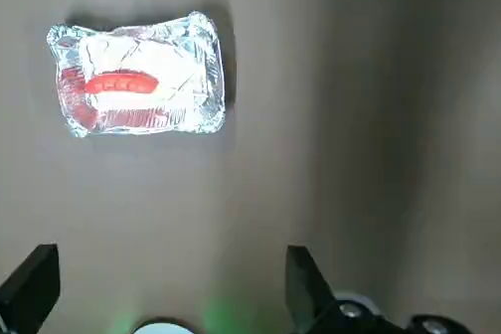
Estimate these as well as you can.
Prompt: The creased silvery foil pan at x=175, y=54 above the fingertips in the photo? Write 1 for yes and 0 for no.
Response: 1

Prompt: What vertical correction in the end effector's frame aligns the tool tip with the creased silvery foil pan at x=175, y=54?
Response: 10.1 cm up

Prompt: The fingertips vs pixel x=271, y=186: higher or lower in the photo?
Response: lower

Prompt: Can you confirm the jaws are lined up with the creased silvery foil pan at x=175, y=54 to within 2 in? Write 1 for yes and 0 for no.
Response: 0

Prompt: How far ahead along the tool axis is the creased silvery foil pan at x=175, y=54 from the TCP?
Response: 38.3 cm

